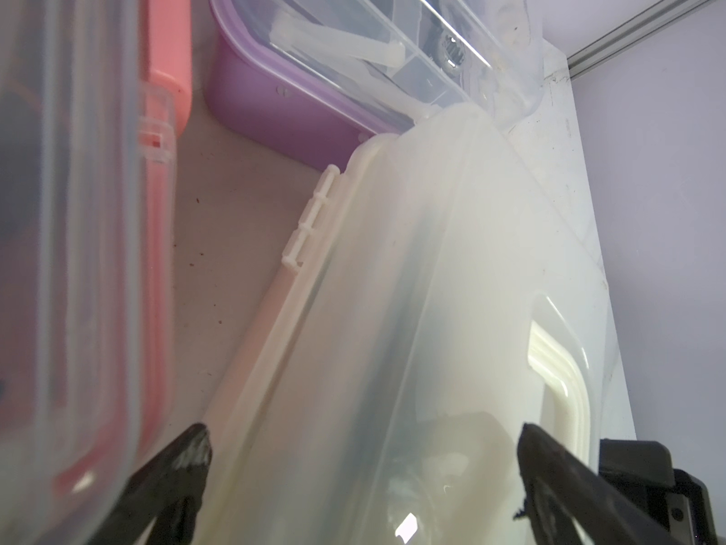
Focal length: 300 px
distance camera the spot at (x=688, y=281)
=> 50.5 cm
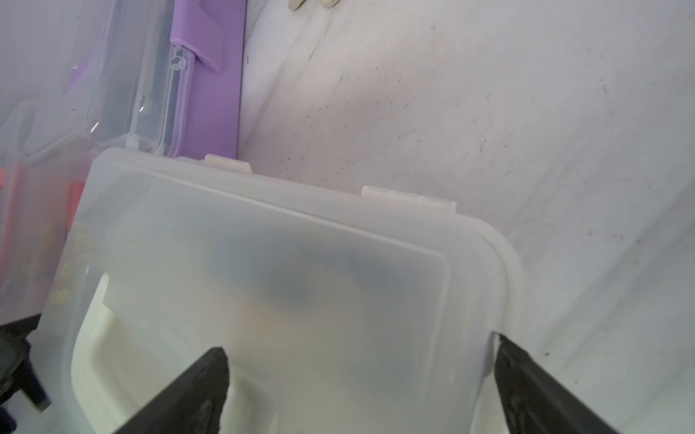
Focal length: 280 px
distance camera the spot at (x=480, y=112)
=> 19.5 cm
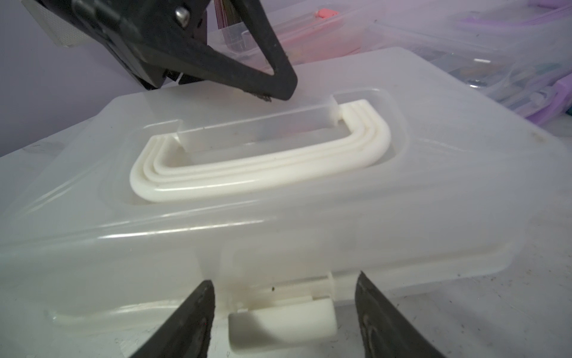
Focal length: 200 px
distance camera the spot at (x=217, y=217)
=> 8.4 cm
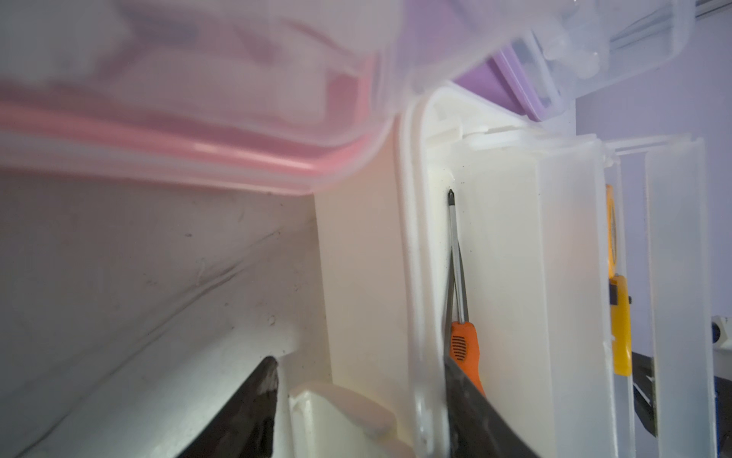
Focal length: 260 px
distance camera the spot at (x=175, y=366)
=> 9.6 cm
